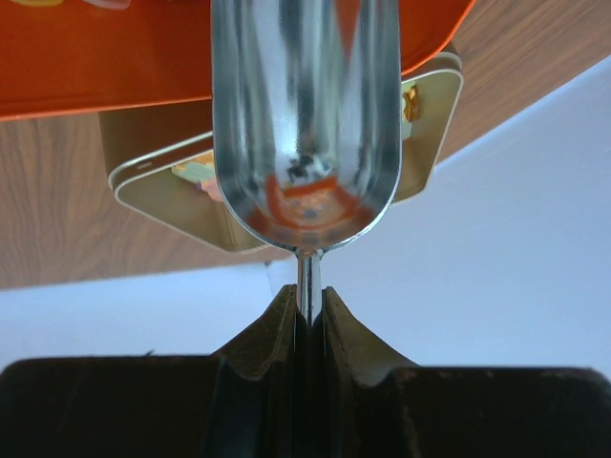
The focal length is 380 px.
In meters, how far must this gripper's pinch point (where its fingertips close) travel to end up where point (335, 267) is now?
0.444

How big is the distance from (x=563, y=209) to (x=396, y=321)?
9.53 inches

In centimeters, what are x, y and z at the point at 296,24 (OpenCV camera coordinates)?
(-0.5, -6.0, 10.6)

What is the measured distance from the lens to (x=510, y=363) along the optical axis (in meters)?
0.392

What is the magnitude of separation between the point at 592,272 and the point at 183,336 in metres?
0.548

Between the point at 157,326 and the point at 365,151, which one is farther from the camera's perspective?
the point at 157,326

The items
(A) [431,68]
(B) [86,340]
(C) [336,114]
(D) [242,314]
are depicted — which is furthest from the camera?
(D) [242,314]

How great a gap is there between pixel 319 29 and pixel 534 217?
0.342m

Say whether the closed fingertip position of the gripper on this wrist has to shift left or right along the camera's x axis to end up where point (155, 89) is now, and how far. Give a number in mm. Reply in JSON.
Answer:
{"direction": "left", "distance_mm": 55}

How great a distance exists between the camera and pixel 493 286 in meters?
0.403

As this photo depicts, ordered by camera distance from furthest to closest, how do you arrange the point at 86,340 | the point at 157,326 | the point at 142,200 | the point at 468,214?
the point at 157,326 > the point at 86,340 > the point at 468,214 > the point at 142,200

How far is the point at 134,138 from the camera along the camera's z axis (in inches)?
6.96

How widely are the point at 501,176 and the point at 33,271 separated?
52.0 cm

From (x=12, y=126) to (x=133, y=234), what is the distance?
0.655 feet

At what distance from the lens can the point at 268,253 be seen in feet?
2.065

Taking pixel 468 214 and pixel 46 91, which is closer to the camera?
pixel 46 91

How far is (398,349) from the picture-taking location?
0.503 m

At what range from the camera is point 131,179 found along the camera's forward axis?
0.176m

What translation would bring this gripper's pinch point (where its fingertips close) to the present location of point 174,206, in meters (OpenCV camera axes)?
(-0.095, -0.038, 0.112)

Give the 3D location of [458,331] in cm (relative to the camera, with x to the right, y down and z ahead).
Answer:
(16.9, 11.2, 43.4)

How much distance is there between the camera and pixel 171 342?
58.9 cm

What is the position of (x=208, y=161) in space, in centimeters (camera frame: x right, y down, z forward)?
(-7.6, -5.3, 27.4)

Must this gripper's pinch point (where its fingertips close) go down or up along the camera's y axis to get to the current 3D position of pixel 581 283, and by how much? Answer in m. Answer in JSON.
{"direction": "down", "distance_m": 0.027}

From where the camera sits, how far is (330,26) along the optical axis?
0.106 meters

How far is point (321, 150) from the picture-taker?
115 mm

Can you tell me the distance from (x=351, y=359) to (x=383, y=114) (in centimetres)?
7.5
